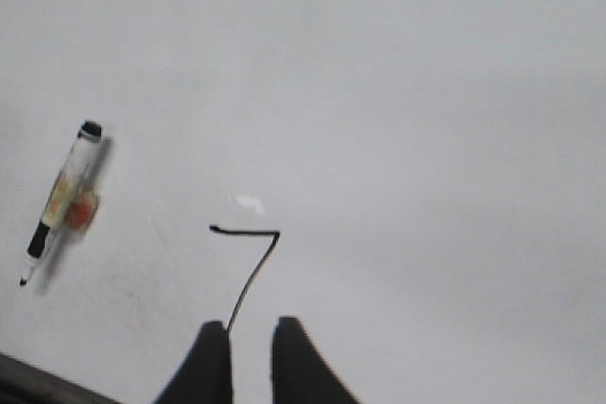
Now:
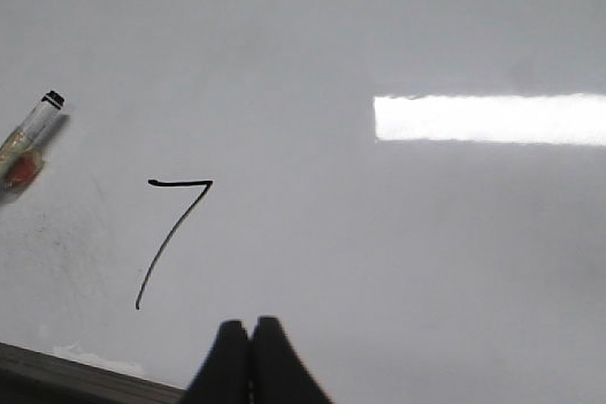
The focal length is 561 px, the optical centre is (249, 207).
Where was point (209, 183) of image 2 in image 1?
[277, 235]
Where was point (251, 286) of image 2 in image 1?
[340, 363]
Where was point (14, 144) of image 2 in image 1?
[62, 193]
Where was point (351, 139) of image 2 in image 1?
[450, 182]
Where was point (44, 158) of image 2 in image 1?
[97, 192]
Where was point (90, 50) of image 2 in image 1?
[117, 52]
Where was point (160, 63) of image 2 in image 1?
[199, 69]
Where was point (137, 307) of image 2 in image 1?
hidden
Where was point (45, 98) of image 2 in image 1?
[80, 133]
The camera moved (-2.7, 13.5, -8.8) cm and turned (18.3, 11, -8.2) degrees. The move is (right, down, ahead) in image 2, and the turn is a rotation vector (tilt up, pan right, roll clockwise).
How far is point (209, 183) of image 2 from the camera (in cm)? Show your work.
Match in image 1: (277, 235)
Lens distortion: small
Corrected for the turn = (277, 235) rotated by (-18.3, -11, 8.2) degrees = (148, 421)
Parallax in y = 421 − 183 = 238 px
Pixels from centre = 421 − 207 = 214 px
Depth = (focal length × move down − pixels from centre × move ahead) / parallax = (561 × 13.5 − 214 × (-8.8)) / 238 = (7573.5 − (-1883.2)) / 238 = 9456.7 / 238 = 39.7 cm
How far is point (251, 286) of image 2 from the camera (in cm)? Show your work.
Match in image 1: (340, 363)
Lens distortion: small
Corrected for the turn = (340, 363) rotated by (-18.3, -11, 8.2) degrees = (196, 586)
Parallax in y = 586 − 286 = 300 px
Pixels from centre = 586 − 207 = 379 px
Depth = (focal length × move down − pixels from centre × move ahead) / parallax = (561 × 13.5 − 379 × (-8.8)) / 300 = (7573.5 − (-3335.2)) / 300 = 10908.7 / 300 = 36.4 cm
